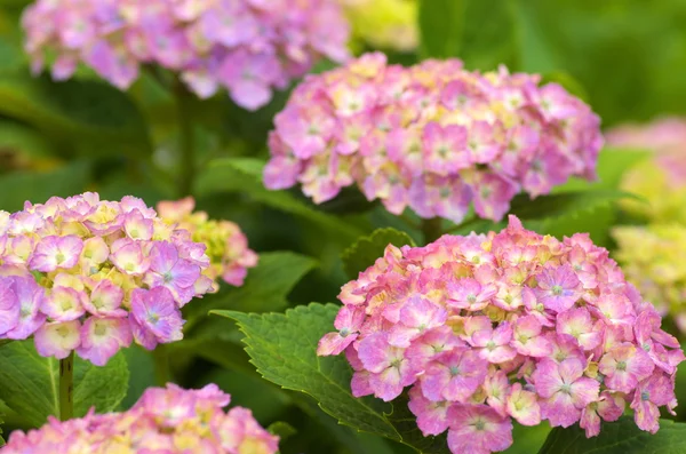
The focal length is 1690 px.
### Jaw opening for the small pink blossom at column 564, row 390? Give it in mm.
Maybe 26 millimetres.

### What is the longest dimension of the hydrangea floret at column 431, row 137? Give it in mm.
I'd put the hydrangea floret at column 431, row 137 at 167 millimetres.

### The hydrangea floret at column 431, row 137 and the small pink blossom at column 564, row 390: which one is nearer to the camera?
The small pink blossom, it seems.

